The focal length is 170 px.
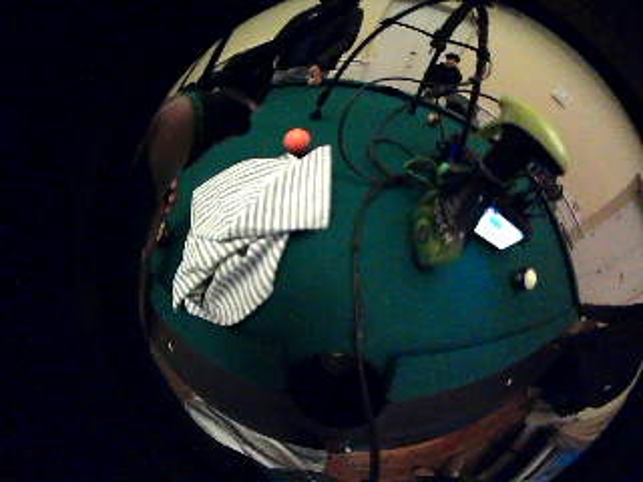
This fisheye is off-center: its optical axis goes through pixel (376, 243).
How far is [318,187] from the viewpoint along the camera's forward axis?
23.4 centimetres

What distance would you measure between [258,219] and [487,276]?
409 millimetres

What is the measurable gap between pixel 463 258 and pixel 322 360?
288mm

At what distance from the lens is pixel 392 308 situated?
0.22 metres

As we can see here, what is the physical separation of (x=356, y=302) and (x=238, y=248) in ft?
0.58

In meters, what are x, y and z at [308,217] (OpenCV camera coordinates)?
(-0.098, -0.036, 0.221)

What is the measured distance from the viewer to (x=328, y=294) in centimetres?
20.8

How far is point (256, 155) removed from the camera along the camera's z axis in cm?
27.2

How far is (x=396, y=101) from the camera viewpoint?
1.967ft

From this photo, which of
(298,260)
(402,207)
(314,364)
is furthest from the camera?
(402,207)

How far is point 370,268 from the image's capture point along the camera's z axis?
0.780 feet

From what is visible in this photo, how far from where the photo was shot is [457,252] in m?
0.20

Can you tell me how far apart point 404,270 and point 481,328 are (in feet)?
0.61

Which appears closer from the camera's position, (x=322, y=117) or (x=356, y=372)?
(x=356, y=372)

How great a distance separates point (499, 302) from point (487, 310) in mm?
46

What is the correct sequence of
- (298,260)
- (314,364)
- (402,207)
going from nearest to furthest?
1. (314,364)
2. (298,260)
3. (402,207)

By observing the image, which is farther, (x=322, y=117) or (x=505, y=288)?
(x=322, y=117)

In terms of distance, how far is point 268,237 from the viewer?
0.20m

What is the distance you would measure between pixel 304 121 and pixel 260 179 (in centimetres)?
28.5

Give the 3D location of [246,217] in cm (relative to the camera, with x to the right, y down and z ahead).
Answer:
(-17.1, -3.3, 16.9)

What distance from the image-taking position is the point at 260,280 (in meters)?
0.18

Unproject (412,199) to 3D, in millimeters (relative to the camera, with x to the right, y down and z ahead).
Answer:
(71, -86, 316)

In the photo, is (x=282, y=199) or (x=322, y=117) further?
(x=322, y=117)
